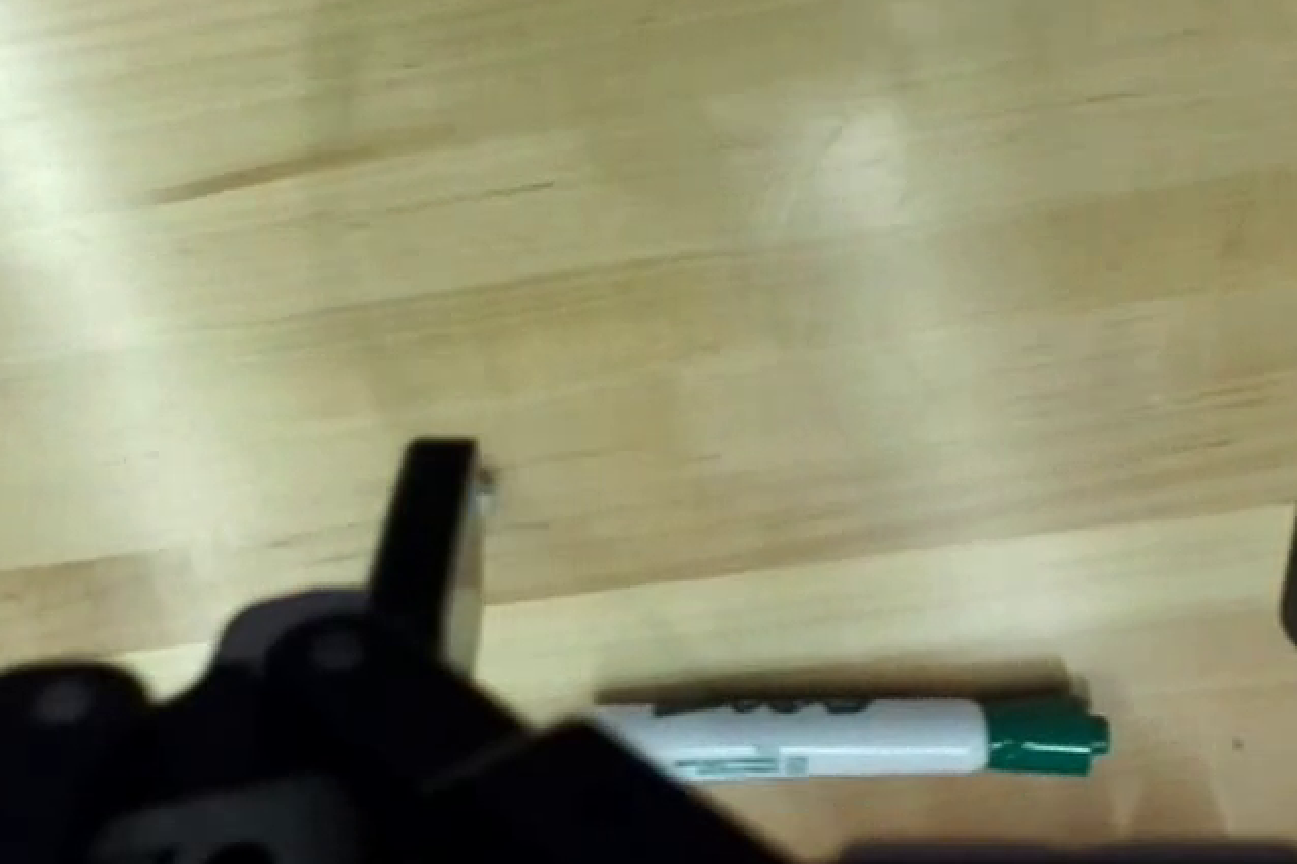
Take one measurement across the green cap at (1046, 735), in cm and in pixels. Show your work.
Actual size ≈ 2.7 cm
Endpoints: (986, 735), (1108, 735)
Size in the image = 1108 - 986 = 122 px
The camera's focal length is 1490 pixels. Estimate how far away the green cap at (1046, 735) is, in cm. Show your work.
Depth = focal length × actual size / size in the image = 1490 × 2.7 / 122 = 33.0 cm
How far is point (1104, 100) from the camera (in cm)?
31.1
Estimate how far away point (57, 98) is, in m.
0.324
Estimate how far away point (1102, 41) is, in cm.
30.8
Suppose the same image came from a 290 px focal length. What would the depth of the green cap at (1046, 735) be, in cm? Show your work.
Depth = focal length × actual size / size in the image = 290 × 2.7 / 122 = 6.4 cm
